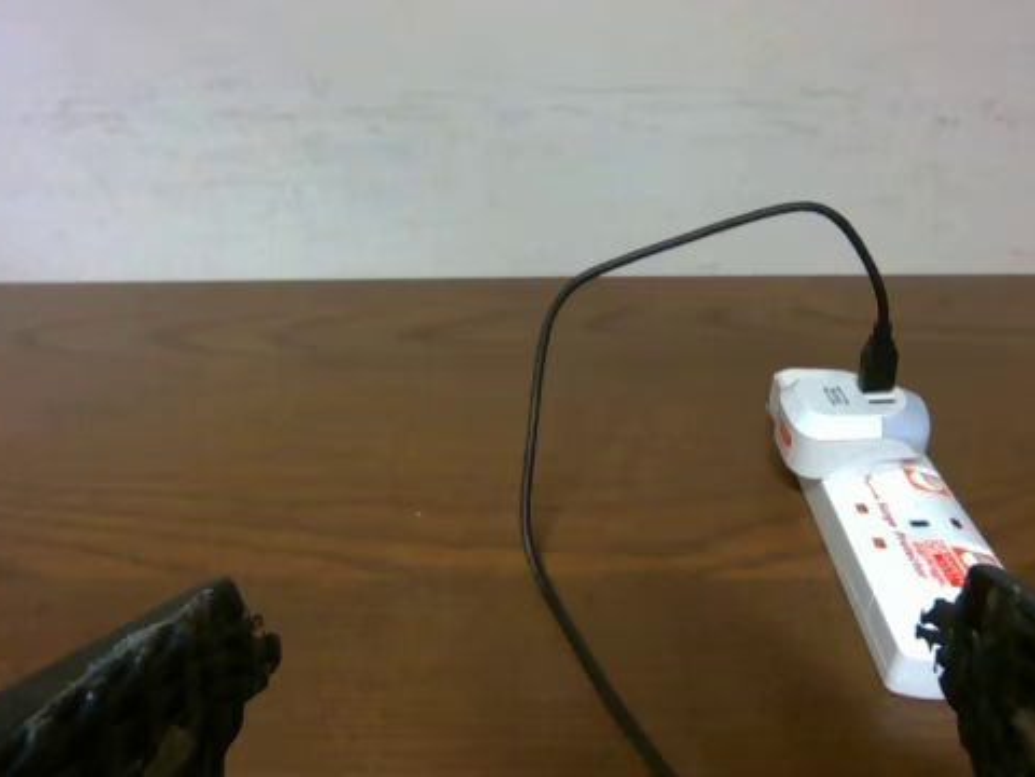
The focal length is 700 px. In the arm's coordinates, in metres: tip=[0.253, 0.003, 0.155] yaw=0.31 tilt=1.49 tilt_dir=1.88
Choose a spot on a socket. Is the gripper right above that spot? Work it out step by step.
Socket: pixel (895, 549)
Spot straight below the gripper: below the image
Error right in the image ≈ 0.125 m
Error up in the image ≈ 0.158 m
Image right, in the arm's axes = (cos(yaw), sin(yaw)) = (cos(0.31), sin(0.31)) = (0.952, 0.305)
Image up, in the arm's axes = (-sin(yaw), cos(yaw)) = (-0.305, 0.952)
Move = error right · image right + error up · image up = 0.125 · (0.952, 0.305) + 0.158 · (-0.305, 0.952) = (0.071, 0.189) m
Target = tip + move = (0.253, 0.003) + (0.071, 0.189) = (0.324, 0.192) m
Distance to move = √(0.071² + 0.189²) = 0.202 m
Lined up (within 0.02 m)? 0.202 ≥ 0.02, so no
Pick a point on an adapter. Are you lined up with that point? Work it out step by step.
Adapter: pixel (839, 411)
Spot straight below the gripper: below the image
Error right in the image ≈ 0.117 m
Error up in the image ≈ 0.221 m
Image right, in the arm's axes = (cos(yaw), sin(yaw)) = (cos(0.31), sin(0.31)) = (0.952, 0.305)
Image up, in the arm's axes = (-sin(yaw), cos(yaw)) = (-0.305, 0.952)
Move = error right · image right + error up · image up = 0.117 · (0.952, 0.305) + 0.221 · (-0.305, 0.952) = (0.044, 0.246) m
Target = tip + move = (0.253, 0.003) + (0.044, 0.246) = (0.297, 0.249) m
Distance to move = √(0.044² + 0.246²) = 0.250 m
Lined up (within 0.02 m)? 0.250 ≥ 0.02, so no
